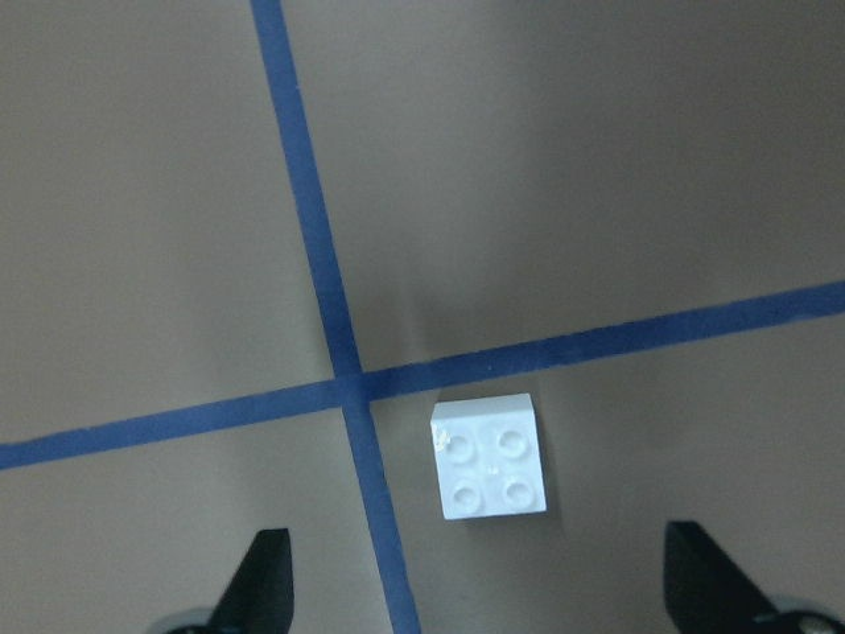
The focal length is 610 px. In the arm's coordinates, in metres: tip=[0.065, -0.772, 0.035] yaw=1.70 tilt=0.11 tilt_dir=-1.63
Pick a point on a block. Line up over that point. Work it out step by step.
Block: at (482, 436)
Spot straight below the gripper: (476, 506)
Error right in the image ≈ 0.002 m
Error up in the image ≈ 0.021 m
Image right, in the arm's axes = (cos(yaw), sin(yaw)) = (cos(1.70), sin(1.70)) = (-0.129, 0.992)
Image up, in the arm's axes = (-sin(yaw), cos(yaw)) = (-0.992, -0.129)
Move = error right * image right + error up * image up = 0.002 * (-0.129, 0.992) + 0.021 * (-0.992, -0.129) = (-0.021, -0.001) m
New position = tip + move = (0.065, -0.772) + (-0.021, -0.001) = (0.044, -0.773) m
Length of the move = sqrt((-0.021)^2 + (-0.001)^2) = 0.021 m
Already lined up (within 0.02 m)? 0.021 >= 0.02, so no
